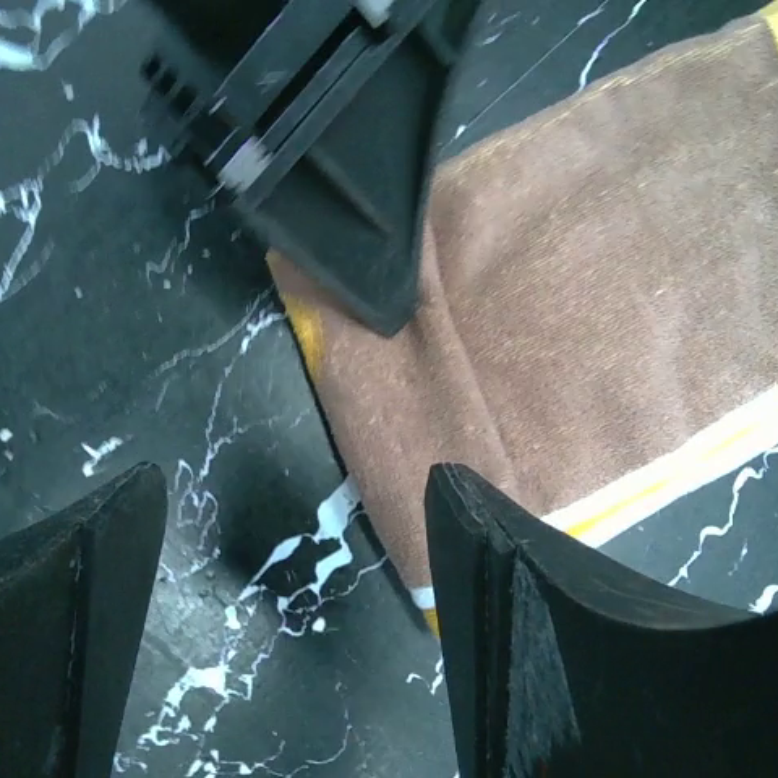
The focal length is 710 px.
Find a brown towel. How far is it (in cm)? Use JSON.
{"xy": [692, 276], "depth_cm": 22.8}
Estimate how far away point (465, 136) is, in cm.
24.5
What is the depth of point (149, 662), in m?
0.23
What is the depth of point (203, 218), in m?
0.24
